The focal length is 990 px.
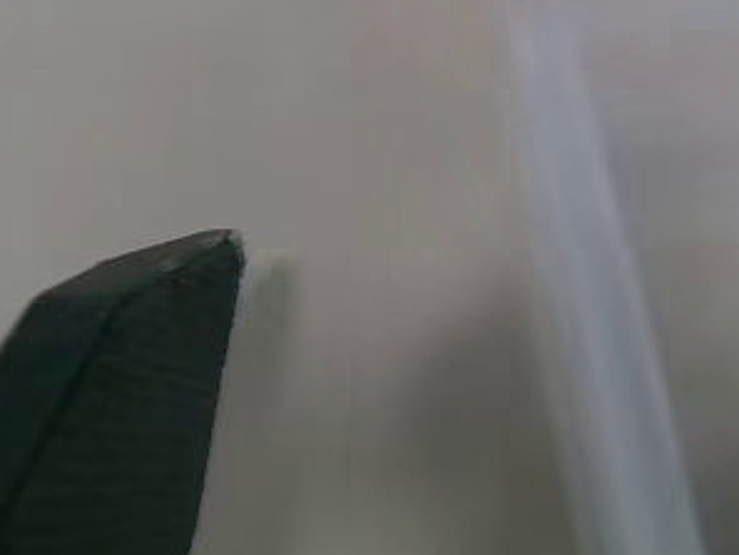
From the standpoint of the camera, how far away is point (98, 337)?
74mm

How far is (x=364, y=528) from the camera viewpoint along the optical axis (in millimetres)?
111

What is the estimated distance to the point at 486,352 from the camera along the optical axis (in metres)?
0.121

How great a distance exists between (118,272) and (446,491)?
0.154 ft

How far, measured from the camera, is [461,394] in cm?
11.8

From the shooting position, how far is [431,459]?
0.377ft

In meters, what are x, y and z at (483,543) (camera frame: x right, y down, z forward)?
(0.013, 0.030, 0.113)

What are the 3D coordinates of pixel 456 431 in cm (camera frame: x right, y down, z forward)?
(1.0, 1.8, 11.7)

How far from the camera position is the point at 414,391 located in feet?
0.386

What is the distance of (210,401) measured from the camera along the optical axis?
92 mm

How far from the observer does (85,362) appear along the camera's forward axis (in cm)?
7.2

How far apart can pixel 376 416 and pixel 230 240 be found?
29mm

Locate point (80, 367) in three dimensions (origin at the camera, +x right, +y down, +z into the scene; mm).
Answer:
(-19, 6, 71)

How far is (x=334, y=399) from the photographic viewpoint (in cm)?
11.6
